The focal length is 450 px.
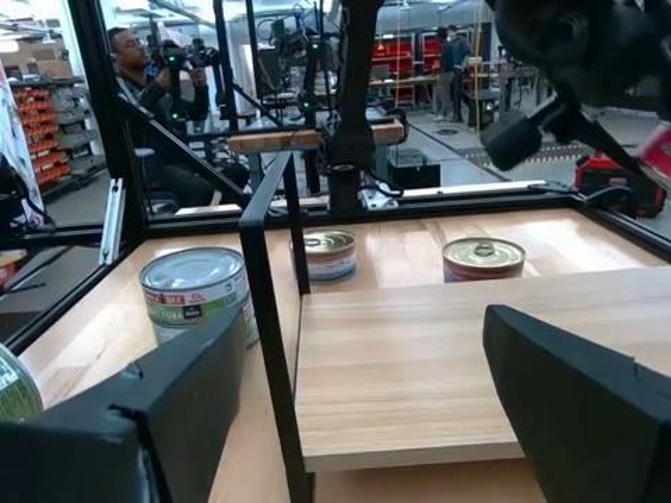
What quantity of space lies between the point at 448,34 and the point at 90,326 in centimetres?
406.5

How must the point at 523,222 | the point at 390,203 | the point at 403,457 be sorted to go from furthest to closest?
the point at 390,203 > the point at 523,222 > the point at 403,457

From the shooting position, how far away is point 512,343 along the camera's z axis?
9.5cm

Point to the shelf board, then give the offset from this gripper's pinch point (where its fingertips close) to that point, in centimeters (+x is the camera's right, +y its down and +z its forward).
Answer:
(418, 370), offset (4.7, 5.9, 19.1)

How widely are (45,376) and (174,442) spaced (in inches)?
15.86

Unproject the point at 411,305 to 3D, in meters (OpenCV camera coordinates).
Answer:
(0.063, 0.045, 0.381)

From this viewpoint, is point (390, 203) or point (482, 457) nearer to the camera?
point (482, 457)

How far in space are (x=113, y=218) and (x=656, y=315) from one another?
749mm

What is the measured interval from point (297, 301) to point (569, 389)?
1.391ft

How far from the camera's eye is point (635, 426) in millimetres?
64

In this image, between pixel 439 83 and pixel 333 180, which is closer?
pixel 333 180

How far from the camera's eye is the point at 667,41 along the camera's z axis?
298 mm

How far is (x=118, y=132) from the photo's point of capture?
0.759m

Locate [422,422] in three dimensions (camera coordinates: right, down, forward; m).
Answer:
(0.049, 0.096, 0.256)

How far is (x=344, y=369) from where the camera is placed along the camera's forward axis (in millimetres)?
304

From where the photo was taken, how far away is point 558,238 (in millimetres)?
644

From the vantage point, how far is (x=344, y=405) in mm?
271

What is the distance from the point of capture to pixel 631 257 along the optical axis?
1.837 feet
